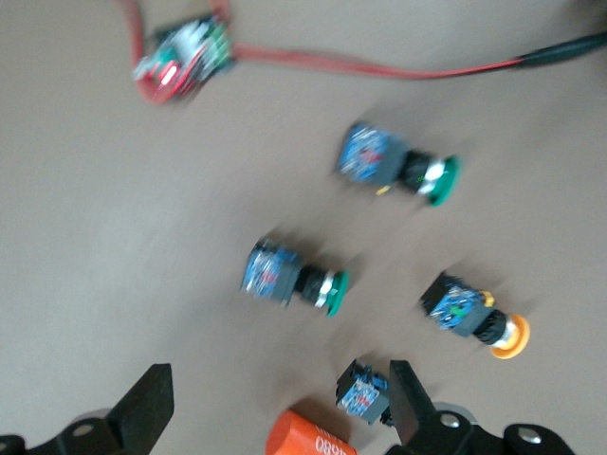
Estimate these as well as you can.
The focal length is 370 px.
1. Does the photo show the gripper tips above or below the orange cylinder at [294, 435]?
Above
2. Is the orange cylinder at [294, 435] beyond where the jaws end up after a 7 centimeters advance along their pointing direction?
Yes
